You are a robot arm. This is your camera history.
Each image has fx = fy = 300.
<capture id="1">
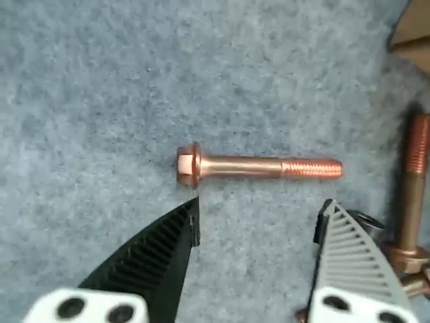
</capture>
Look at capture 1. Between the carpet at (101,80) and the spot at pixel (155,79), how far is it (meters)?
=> 0.022
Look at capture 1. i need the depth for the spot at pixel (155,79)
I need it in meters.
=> 0.129
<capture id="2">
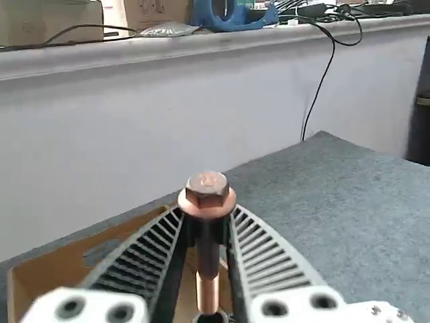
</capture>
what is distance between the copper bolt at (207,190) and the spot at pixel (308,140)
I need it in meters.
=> 0.703
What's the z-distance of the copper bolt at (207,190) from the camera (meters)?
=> 0.112
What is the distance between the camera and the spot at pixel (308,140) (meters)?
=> 0.769
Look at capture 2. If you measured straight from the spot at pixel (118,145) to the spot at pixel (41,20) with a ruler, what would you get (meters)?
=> 0.198
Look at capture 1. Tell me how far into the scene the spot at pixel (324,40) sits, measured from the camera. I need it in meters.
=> 0.128
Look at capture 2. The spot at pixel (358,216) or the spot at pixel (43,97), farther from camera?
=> spot at pixel (358,216)
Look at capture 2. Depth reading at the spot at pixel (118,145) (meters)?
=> 0.488
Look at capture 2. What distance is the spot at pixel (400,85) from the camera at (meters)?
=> 0.910
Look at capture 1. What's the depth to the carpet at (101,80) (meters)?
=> 0.128
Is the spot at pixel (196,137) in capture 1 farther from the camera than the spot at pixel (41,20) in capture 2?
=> no
